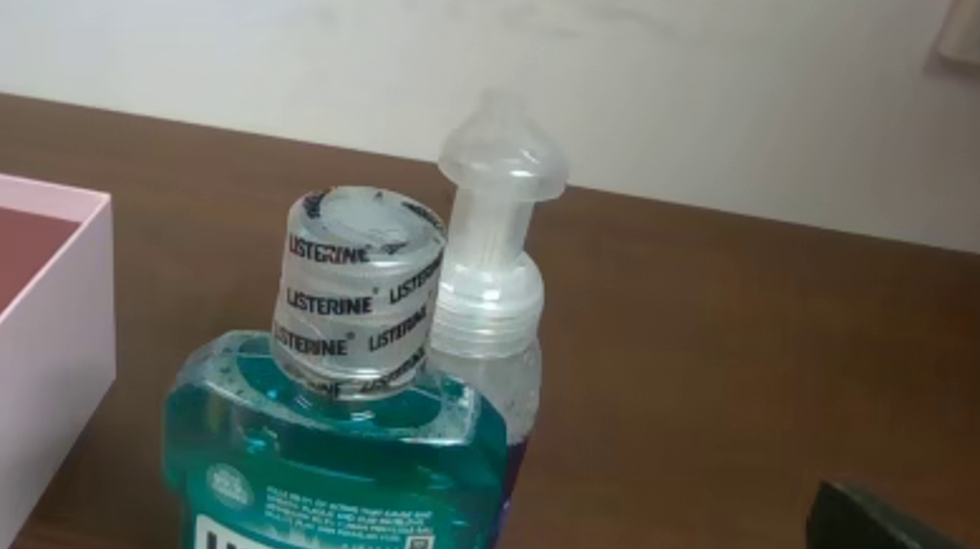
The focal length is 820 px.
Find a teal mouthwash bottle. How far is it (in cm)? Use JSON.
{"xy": [336, 449], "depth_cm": 16.1}
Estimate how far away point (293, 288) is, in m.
0.153
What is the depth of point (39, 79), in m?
0.628
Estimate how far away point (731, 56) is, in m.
0.570
